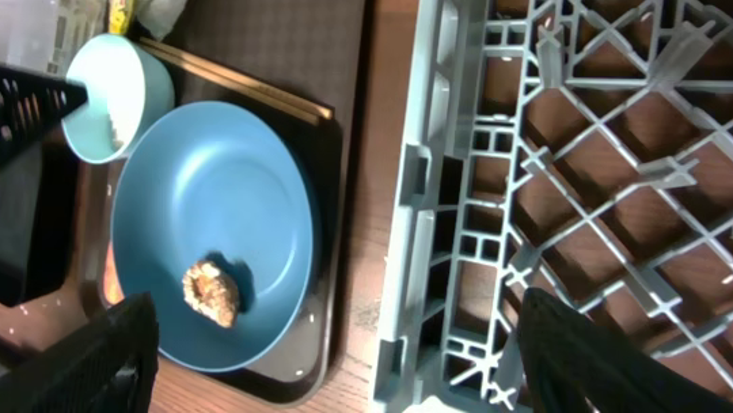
**Distance, please: fingertips to the light-blue cup. Measure in inches. Tell me briefly.**
approx 17 inches

